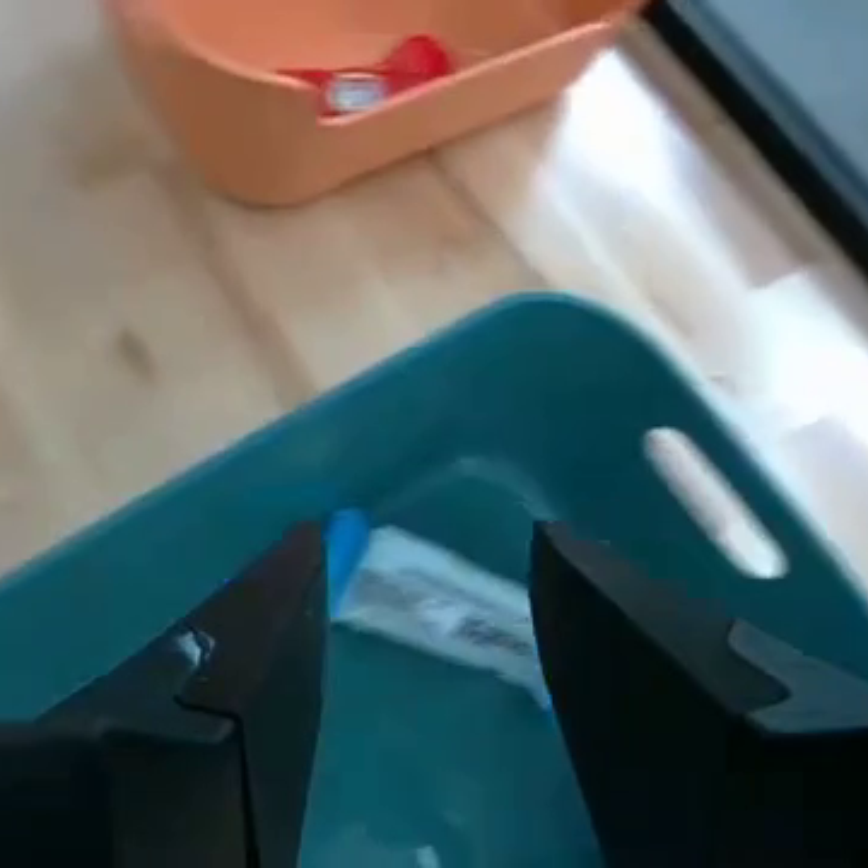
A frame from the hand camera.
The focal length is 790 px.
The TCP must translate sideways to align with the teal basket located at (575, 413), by 4.6 centimetres right.
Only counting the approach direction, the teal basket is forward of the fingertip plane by 11.6 centimetres.
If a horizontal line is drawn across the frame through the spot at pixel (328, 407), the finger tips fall below it.
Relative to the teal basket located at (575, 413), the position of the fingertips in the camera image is lower.
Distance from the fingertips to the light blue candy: 12.0 centimetres.
